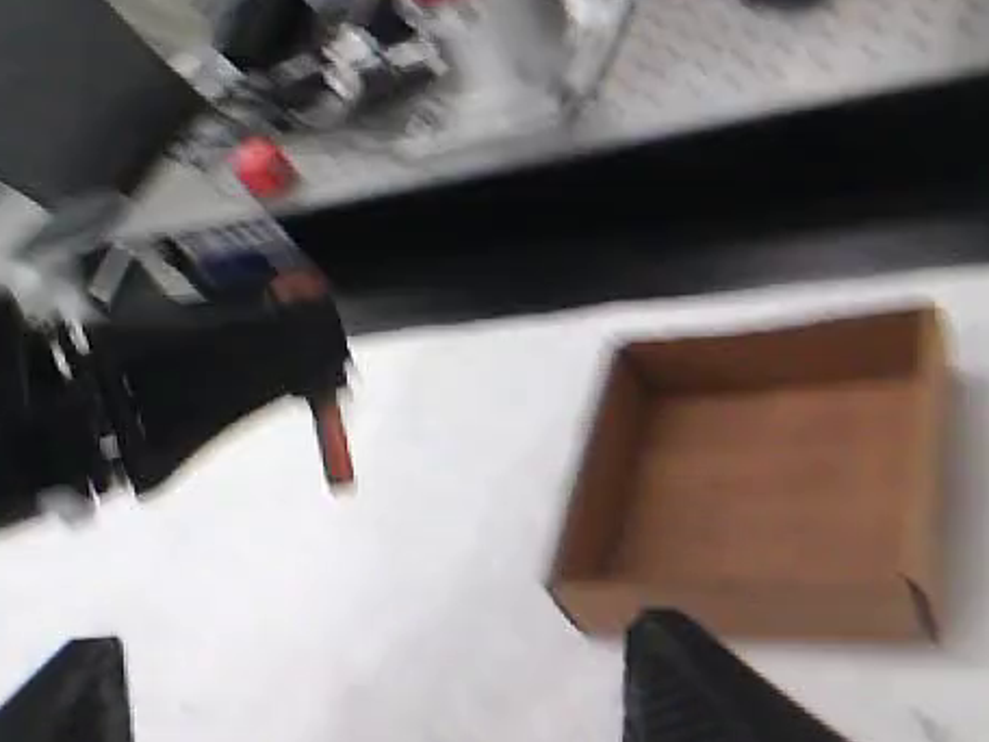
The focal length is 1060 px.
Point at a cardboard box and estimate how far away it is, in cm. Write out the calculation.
Location: (755, 493)
Endpoints: (581, 464), (937, 476)
Apparent size = sqrt((937 - 581)^2 + (476 - 464)^2) = 356 px
Actual size ≈ 15.5 cm
Depth = focal length * actual size / apparent size = 1060 * 15.5 / 356 = 46.2 cm
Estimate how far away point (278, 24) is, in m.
1.014
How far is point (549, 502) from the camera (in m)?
0.572
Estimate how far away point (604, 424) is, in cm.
54.6
